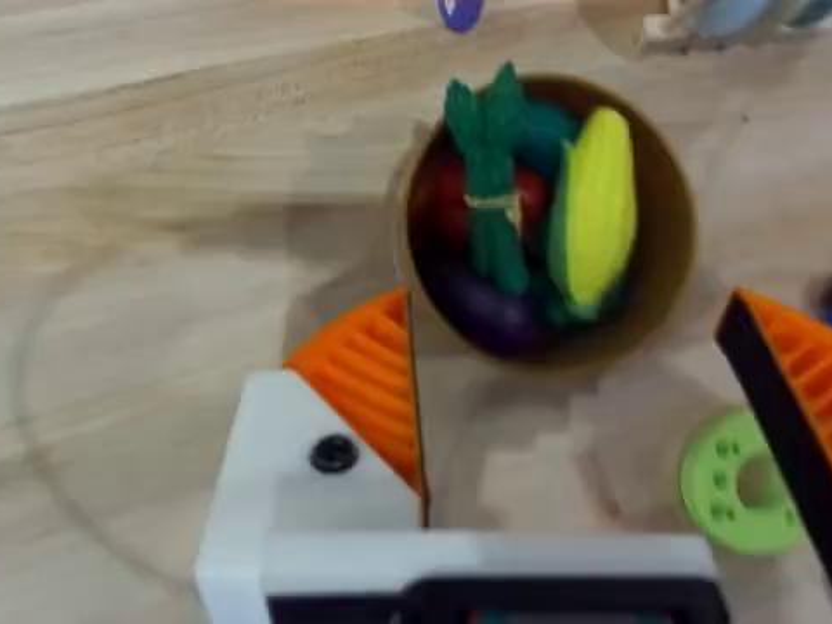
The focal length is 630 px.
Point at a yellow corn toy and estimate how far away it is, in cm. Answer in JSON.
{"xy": [595, 208], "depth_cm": 27.8}
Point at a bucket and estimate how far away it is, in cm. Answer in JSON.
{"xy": [656, 295], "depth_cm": 31.4}
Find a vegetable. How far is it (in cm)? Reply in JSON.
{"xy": [491, 181], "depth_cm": 30.6}
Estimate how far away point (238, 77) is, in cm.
37.3
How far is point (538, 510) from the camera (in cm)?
37.5
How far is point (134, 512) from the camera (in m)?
0.34
